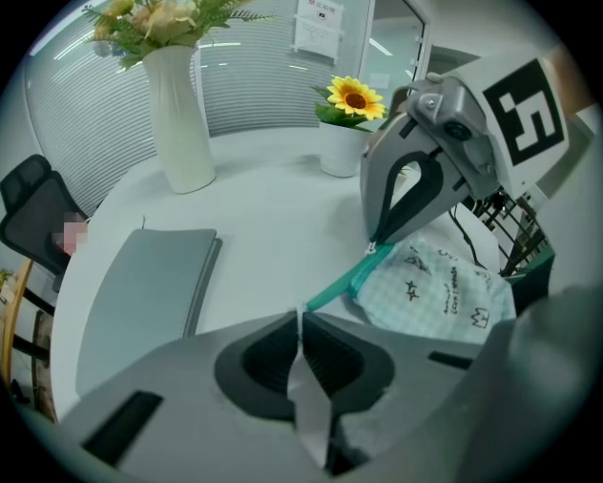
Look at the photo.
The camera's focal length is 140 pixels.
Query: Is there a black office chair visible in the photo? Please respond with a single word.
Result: Yes
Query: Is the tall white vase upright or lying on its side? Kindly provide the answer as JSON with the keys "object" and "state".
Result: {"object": "tall white vase", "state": "upright"}
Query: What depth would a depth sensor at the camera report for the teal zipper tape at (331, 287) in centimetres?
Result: 11.5
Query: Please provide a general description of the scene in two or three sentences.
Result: Two grey grippers are positioned over a white table, where they are working at the teal edge of a pale checked fabric item. A flat grey object, a tall white vase of flowers and a white pot with a yellow flower also rest on the table. Glass partitions with blinds and a black office chair are visible in the background.
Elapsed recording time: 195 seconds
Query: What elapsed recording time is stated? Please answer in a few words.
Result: 195 seconds
